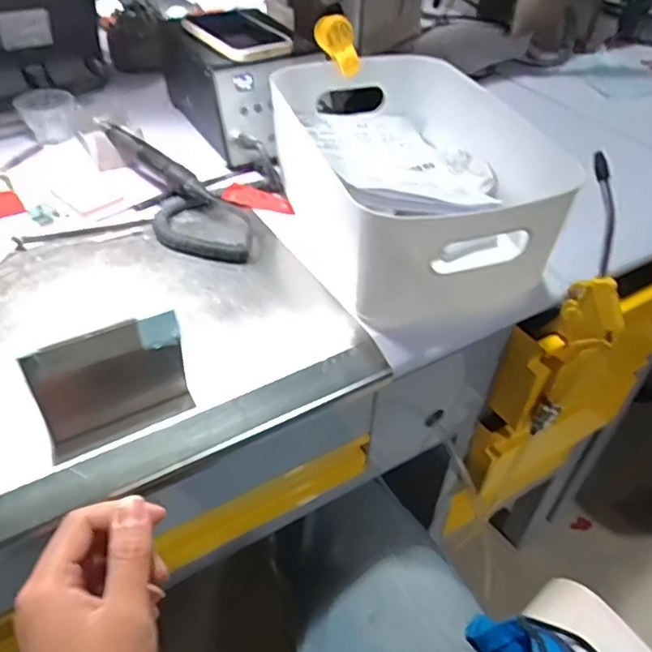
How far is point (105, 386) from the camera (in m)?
0.381
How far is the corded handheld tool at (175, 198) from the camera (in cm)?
62.0
